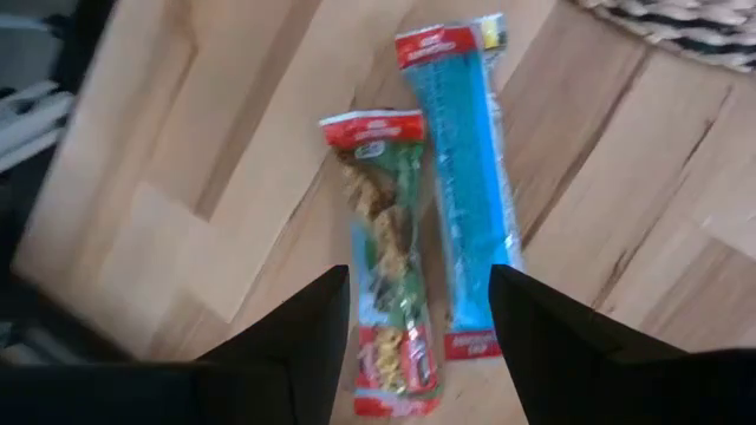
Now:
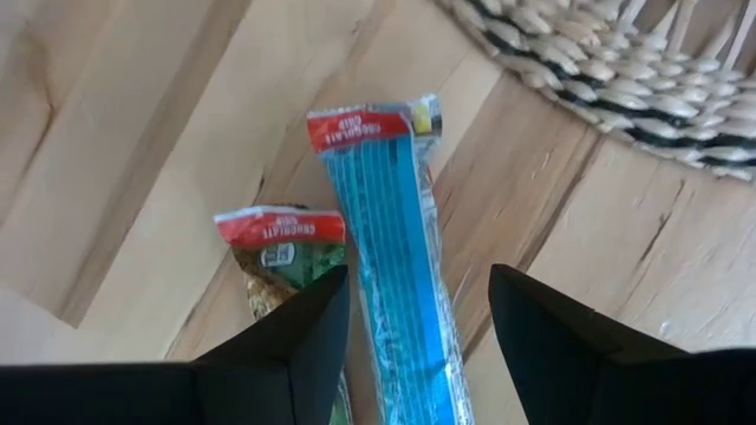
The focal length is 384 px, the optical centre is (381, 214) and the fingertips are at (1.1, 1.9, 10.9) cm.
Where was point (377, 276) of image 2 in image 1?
[451, 163]
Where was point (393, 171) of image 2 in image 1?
[466, 78]
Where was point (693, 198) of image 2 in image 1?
[740, 103]
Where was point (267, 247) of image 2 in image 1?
[361, 145]
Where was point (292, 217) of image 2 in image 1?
[381, 121]
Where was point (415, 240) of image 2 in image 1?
[483, 134]
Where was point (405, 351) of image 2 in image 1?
[473, 224]
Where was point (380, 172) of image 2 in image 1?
[455, 80]
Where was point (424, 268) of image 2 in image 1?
[490, 158]
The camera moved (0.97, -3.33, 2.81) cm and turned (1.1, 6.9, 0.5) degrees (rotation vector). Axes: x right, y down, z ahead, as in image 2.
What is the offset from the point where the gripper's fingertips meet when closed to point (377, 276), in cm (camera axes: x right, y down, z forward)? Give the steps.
Same point in image 1: (451, 163)
Lens distortion: small
With the camera's turn undone = (451, 163) rotated by (-1.1, -6.9, -0.5) degrees = (404, 171)
Disparity in y = 171 - 276 = -105 px
Pixels from centre = 171 - 214 = -43 px
Depth = (focal length · move down - pixels from centre · move ahead) / disparity = (384 · (-3.33) - (-43) · 2.81) / (-105) = (-1278.72 - (-120.83)) / (-105) = -1157.89 / (-105) = 11.0 cm
Right of the camera = (x - centre x) · depth / focal length = (377 - 381) · 11.0 / 384 = -0.1 cm
Down from the camera = (y - centre y) · depth / focal length = (276 - 214) · 11.0 / 384 = 1.8 cm
Offset = (right, down, depth) - fingertips = (-0.1, 1.8, 11.0) - (1.1, 1.9, 10.9) = (-1.2, -0.1, 0.1) cm
Is that point where the fingertips would close? yes
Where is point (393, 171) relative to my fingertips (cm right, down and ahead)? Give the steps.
Same point in image 1: (466, 78)
Lens distortion: small
With the camera's turn undone = (466, 78) rotated by (-1.1, -6.9, -0.5) degrees = (417, 88)
Disparity in y = 88 - 171 = -83 px
Pixels from centre = 88 - 214 = -126 px
Depth = (focal length · move down - pixels from centre · move ahead) / disparity = (384 · (-3.33) - (-126) · 2.81) / (-83) = (-1278.72 - (-354.06)) / (-83) = -924.66 / (-83) = 11.1 cm
Right of the camera = (x - centre x) · depth / focal length = (393 - 381) · 11.1 / 384 = 0.3 cm
Down from the camera = (y - centre y) · depth / focal length = (171 - 214) · 11.1 / 384 = -1.2 cm
Offset = (right, down, depth) - fingertips = (0.3, -1.2, 11.1) - (1.1, 1.9, 10.9) = (-0.8, -3.1, 0.2) cm
Is that point where the fingertips would close? no
